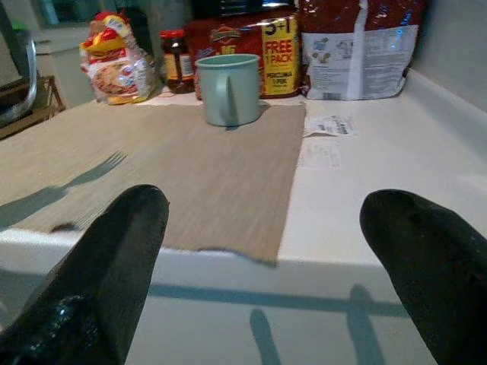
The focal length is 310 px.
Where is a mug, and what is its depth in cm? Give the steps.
Location: (228, 87)
Endpoints: (201, 93), (260, 88)
Span in pixels = √((260 − 201)² + (93 − 88)²) = 59 px
Physical span ≈ 7.7 cm
Depth = focal length × physical span / span in pixels = 310 × 7.7 / 59 = 40.5 cm
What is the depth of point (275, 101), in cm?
49.4
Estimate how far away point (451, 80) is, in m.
0.358
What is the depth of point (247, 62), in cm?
37.5
